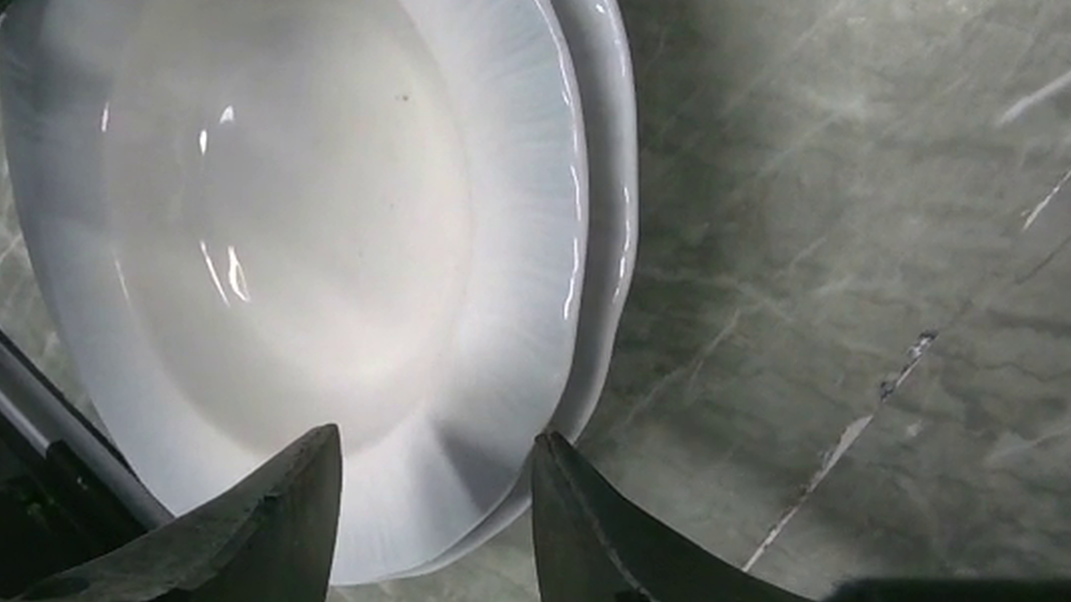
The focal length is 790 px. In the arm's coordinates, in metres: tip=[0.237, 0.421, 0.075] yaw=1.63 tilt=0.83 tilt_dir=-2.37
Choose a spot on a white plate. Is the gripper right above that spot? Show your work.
White plate: at (295, 121)
Where the gripper would land: (480, 424)
Error right in the picture: about -0.076 m
Error up in the picture: about 0.061 m
Picture right, in the arm's axes = (cos(yaw), sin(yaw)) = (cos(1.63), sin(1.63)) = (-0.059, 0.998)
Picture up, in the arm's axes = (-sin(yaw), cos(yaw)) = (-0.998, -0.059)
Move = error right * picture right + error up * picture up = -0.076 * (-0.059, 0.998) + 0.061 * (-0.998, -0.059) = (-0.056, -0.079) m
New position = tip + move = (0.237, 0.421) + (-0.056, -0.079) = (0.181, 0.342) m
Length of the move = sqrt((-0.056)^2 + (-0.079)^2) = 0.097 m
Lined up (within 0.02 m)? 0.097 >= 0.02, so no
